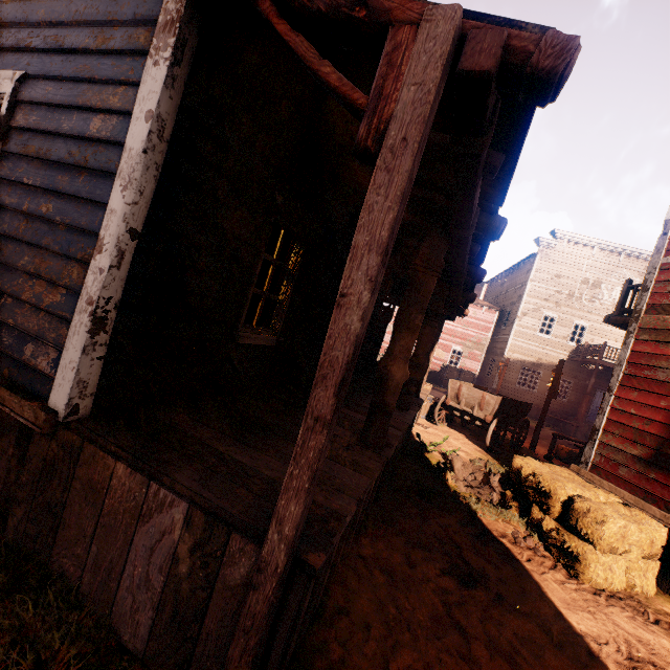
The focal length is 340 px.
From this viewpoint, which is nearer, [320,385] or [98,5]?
[320,385]

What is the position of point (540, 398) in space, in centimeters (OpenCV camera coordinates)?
(1420, 437, 2312)

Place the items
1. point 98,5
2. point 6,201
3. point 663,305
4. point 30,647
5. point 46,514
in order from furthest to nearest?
point 663,305 → point 6,201 → point 98,5 → point 46,514 → point 30,647

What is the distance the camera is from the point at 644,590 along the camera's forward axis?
443 centimetres

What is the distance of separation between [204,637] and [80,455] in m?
1.35

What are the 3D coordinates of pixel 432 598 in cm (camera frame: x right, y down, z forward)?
(93, 250, 318)

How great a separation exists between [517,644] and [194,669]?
109 inches

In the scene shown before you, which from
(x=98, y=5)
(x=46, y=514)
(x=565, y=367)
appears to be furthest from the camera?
(x=565, y=367)

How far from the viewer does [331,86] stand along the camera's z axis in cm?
167

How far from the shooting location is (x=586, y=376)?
893 inches

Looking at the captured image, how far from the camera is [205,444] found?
2572 millimetres

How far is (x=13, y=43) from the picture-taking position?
2809 millimetres

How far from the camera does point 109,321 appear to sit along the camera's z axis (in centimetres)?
237

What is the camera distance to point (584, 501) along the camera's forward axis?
4.60 m

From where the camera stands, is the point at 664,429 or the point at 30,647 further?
the point at 664,429

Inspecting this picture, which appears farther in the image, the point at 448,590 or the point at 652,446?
the point at 652,446

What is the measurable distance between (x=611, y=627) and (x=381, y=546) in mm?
2574

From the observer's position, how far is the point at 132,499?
6.71 feet

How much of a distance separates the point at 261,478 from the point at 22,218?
2737mm

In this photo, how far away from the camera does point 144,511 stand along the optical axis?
201 centimetres

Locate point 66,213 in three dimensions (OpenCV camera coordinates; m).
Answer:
(-1.96, -0.89, 2.44)

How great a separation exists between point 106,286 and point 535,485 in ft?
20.4

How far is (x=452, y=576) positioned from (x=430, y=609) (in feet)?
2.17
